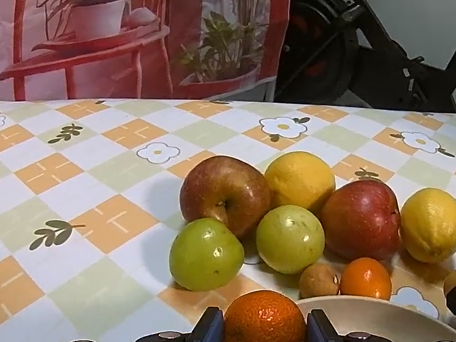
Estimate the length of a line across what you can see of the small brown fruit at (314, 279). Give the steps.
Real size ≈ 2.5 cm
Opposite edges: (298, 282), (336, 277)
Size in the image = √((336 − 298)² + (282 − 277)²) = 38 px
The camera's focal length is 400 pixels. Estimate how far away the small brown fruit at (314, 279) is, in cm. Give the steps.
Distance = focal length × real size ÷ size in the image = 400 × 2.5 ÷ 38 = 26.3 cm
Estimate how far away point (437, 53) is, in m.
1.317
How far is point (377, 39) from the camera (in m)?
1.199
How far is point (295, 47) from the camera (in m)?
1.380
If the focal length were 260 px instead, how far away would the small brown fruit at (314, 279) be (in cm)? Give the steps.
Distance = focal length × real size ÷ size in the image = 260 × 2.5 ÷ 38 = 17.1 cm
